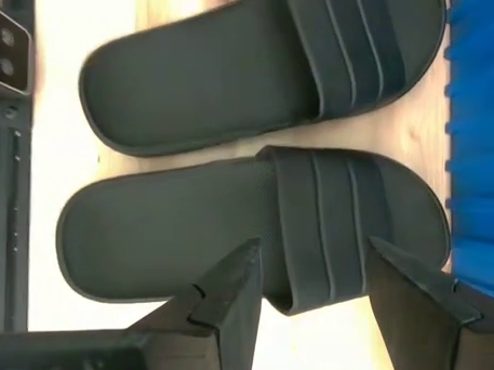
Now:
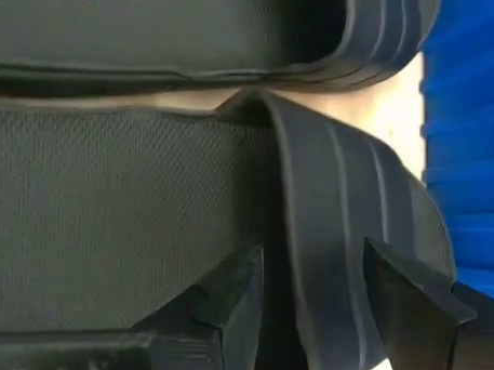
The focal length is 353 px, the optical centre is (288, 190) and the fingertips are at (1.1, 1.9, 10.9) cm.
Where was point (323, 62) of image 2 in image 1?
[320, 117]
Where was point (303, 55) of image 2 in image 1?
[310, 111]
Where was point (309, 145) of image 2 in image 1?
[297, 175]
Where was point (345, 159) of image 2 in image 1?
[322, 180]
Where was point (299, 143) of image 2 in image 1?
[290, 175]
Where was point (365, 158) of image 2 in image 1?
[346, 173]
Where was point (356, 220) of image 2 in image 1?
[330, 220]
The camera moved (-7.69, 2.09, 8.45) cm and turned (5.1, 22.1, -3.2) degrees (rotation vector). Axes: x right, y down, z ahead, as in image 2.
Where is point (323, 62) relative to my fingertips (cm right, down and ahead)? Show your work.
Match in image 1: (320, 117)
Lens distortion: small
With the camera's turn undone = (320, 117) rotated by (-5.1, -22.1, 3.2) degrees = (184, 145)
Disparity in x = 184 - 323 = -139 px
Pixels from centre = 184 - 288 = -104 px
Depth = (focal length * move right - pixels from centre * move ahead) / disparity = (353 * (-7.69) - (-104) * 8.45) / (-139) = (-2714.57 - (-878.8)) / (-139) = -1835.77 / (-139) = 13.2 cm
Right of the camera = (x - centre x) * depth / focal length = (323 - 288) * 13.2 / 353 = 1.3 cm
Down from the camera = (y - centre y) * depth / focal length = (62 - 190) * 13.2 / 353 = -4.8 cm
Offset = (right, down, depth) - fingertips = (1.3, -4.8, 13.2) - (1.1, 1.9, 10.9) = (0.2, -6.7, 2.3) cm
Is that point where the fingertips would close? no
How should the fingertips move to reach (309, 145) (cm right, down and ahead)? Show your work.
Match in image 1: (297, 175)
Lens distortion: small
With the camera's turn undone = (297, 175) rotated by (-5.1, -22.1, 3.2) degrees = (155, 203)
Disparity in x = 155 - 309 = -154 px
Pixels from centre = 155 - 288 = -133 px
Depth = (focal length * move right - pixels from centre * move ahead) / disparity = (353 * (-7.69) - (-133) * 8.45) / (-154) = (-2714.57 - (-1123.85)) / (-154) = -1590.72 / (-154) = 10.3 cm
Right of the camera = (x - centre x) * depth / focal length = (309 - 288) * 10.3 / 353 = 0.6 cm
Down from the camera = (y - centre y) * depth / focal length = (145 - 190) * 10.3 / 353 = -1.3 cm
Offset = (right, down, depth) - fingertips = (0.6, -1.3, 10.3) - (1.1, 1.9, 10.9) = (-0.5, -3.2, -0.6) cm
Is that point where the fingertips would close? no
